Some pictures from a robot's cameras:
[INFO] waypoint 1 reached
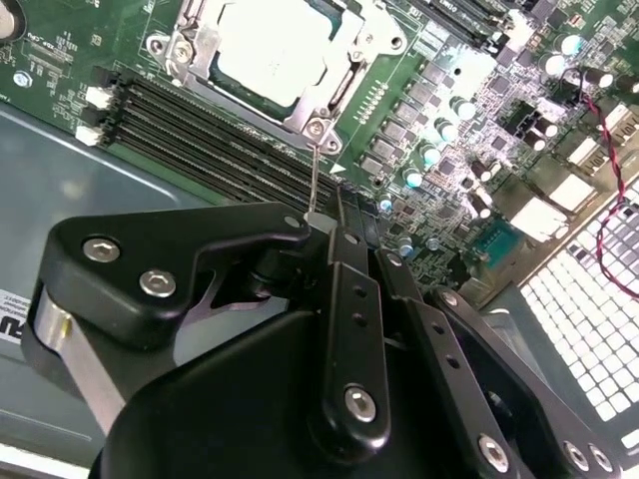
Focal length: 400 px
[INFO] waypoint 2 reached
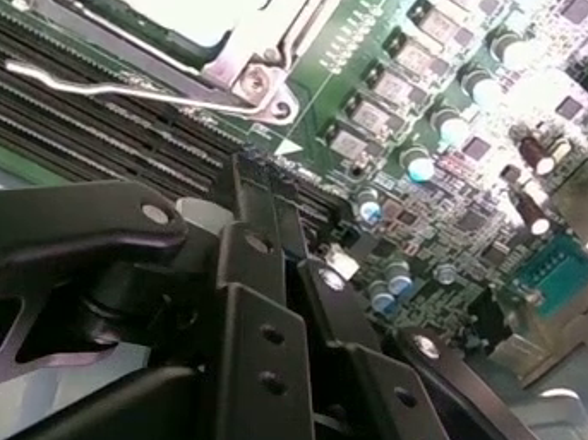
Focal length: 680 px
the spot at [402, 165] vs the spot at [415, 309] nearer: spot at [402, 165]
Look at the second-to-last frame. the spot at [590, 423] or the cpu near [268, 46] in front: spot at [590, 423]
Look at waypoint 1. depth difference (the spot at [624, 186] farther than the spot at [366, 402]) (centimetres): 11.0
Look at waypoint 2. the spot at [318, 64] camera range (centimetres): 20.0
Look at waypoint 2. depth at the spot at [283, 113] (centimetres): 20.8
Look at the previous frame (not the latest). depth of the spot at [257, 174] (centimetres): 21.1
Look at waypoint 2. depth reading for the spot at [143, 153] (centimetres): 20.7
